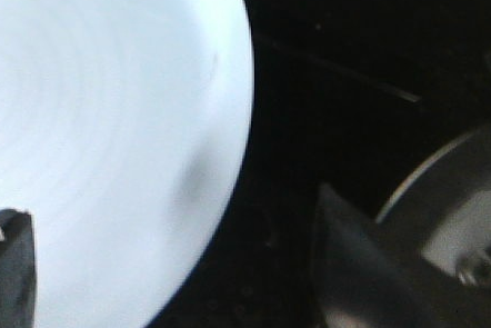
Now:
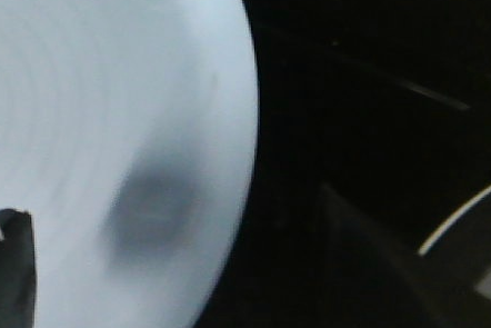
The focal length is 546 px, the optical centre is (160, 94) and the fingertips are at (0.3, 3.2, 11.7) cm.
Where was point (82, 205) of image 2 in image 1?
[99, 172]
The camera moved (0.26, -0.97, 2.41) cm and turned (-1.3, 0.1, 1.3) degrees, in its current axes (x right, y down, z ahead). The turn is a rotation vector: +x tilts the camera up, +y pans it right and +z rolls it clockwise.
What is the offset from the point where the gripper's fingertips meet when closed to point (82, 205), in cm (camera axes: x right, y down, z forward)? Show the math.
In image 1: (99, 172)
Lens distortion: small
With the camera's turn undone = (99, 172) rotated by (1.3, -0.1, -1.3) degrees = (100, 161)
Shift in y = 161 - 205 = -44 px
Pixels from centre = 161 - 94 = 67 px
Depth = (focal length * move down - pixels from centre * move ahead) / shift = (546 * (-0.97) - 67 * 2.41) / (-44) = (-529.62 - 161.47) / (-44) = -691.09 / (-44) = 15.7 cm
Right of the camera = (x - centre x) * depth / focal length = (82 - 160) * 15.7 / 546 = -2.2 cm
Down from the camera = (y - centre y) * depth / focal length = (205 - 94) * 15.7 / 546 = 3.2 cm
Offset = (right, down, depth) - fingertips = (-2.2, 3.2, 15.7) - (0.3, 3.2, 11.7) = (-2.5, 0.0, 4.0) cm
Between the fingers? no
